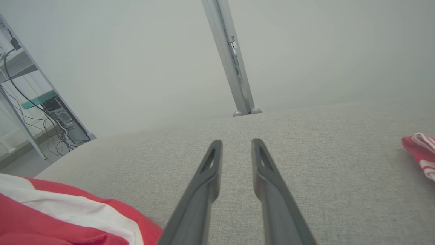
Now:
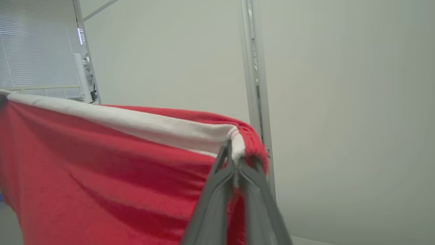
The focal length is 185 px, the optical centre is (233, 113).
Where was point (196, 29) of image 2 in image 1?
out of view
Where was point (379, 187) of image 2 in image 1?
[354, 42]
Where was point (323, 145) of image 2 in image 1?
[292, 12]
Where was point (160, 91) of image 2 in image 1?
[90, 5]
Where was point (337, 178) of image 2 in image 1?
[312, 46]
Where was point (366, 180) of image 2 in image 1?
[341, 38]
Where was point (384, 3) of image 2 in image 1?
out of view
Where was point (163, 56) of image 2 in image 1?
out of view
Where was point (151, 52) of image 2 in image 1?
out of view
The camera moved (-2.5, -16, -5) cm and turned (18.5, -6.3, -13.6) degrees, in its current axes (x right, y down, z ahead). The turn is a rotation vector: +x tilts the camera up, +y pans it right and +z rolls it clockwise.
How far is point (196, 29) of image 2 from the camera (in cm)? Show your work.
Match in image 1: out of view, so can't triangulate
Estimated depth ≈ 71.7 cm
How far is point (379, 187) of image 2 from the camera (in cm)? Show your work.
Match in image 1: (354, 42)
Lens distortion: too large to triangulate
Estimated depth ≈ 52.2 cm
